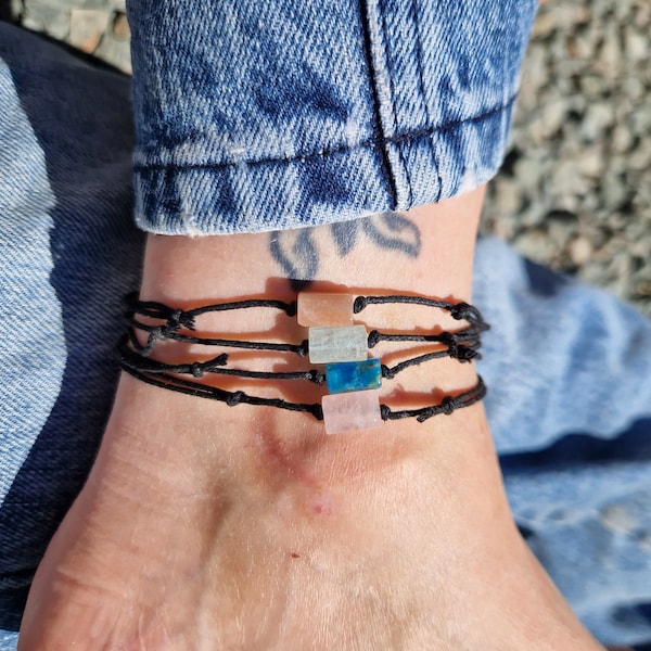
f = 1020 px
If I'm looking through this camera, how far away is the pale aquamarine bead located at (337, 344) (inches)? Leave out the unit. 8.3
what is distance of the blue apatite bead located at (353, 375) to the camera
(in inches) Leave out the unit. 8.3
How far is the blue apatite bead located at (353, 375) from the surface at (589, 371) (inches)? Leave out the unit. 3.8
